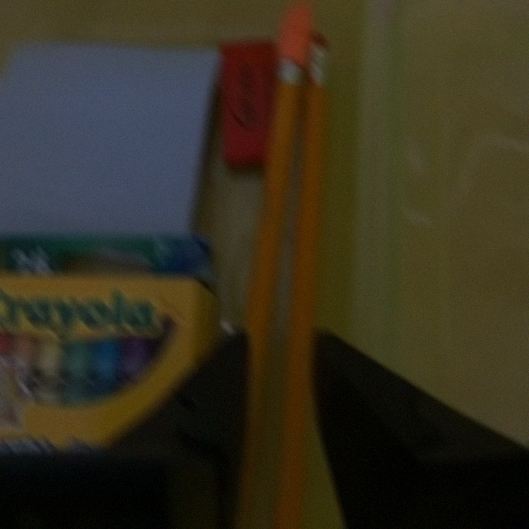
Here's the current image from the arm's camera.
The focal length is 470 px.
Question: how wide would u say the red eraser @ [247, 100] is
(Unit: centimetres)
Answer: About 1.7 cm

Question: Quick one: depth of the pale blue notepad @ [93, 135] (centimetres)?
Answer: About 15.9 cm

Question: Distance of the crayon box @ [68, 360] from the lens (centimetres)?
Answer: About 12.6 cm

